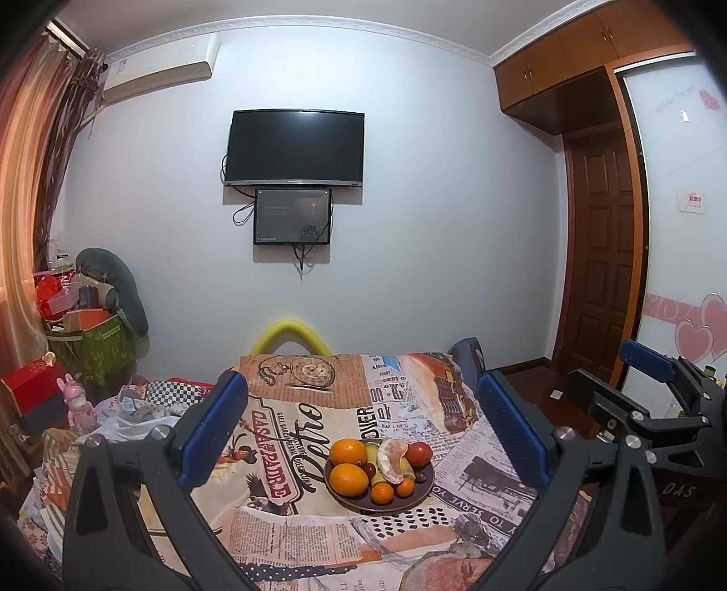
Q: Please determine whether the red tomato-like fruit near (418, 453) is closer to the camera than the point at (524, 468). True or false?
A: false
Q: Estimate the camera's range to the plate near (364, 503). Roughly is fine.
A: about 1 foot
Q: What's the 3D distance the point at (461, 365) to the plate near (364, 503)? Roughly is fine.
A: about 5 feet
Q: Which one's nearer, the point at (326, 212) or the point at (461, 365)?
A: the point at (326, 212)
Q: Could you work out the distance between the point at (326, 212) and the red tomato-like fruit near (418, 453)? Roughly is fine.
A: about 4 feet
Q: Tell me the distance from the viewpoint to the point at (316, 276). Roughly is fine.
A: about 5 feet
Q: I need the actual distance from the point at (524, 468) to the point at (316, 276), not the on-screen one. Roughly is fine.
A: about 5 feet
